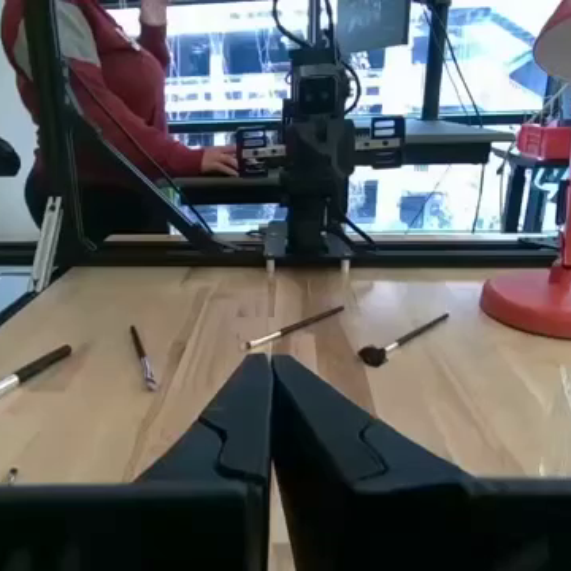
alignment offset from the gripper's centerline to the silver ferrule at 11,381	20 centimetres left; 19 centimetres down
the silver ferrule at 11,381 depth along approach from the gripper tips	30 centimetres
